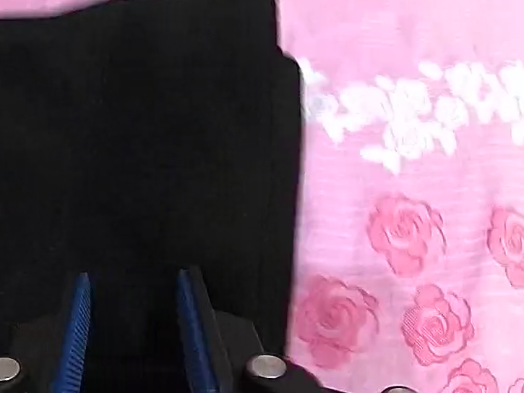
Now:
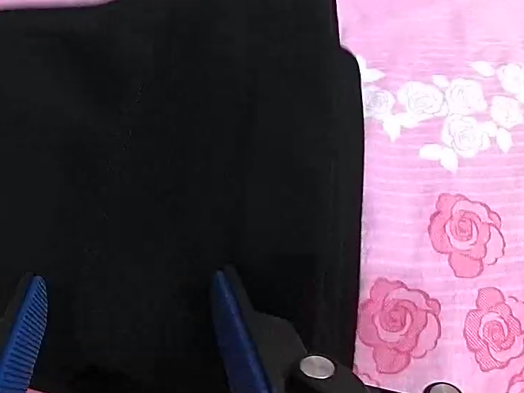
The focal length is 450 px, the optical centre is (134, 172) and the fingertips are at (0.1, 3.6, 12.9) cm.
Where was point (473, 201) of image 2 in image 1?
[414, 201]
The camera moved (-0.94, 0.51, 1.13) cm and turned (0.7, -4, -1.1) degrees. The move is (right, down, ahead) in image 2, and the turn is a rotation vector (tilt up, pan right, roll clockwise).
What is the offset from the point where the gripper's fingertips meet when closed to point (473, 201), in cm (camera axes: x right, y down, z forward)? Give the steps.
In image 1: (414, 201)
Lens distortion: too large to triangulate
Depth: about 15.9 cm
Right of the camera: about 15.2 cm
Down from the camera: about 1.3 cm
From the fingertips = (right, down, depth) - fingertips = (15.2, 1.3, 15.9) - (0.1, 3.6, 12.9) = (15.1, -2.3, 3.0) cm
Between the fingers? no
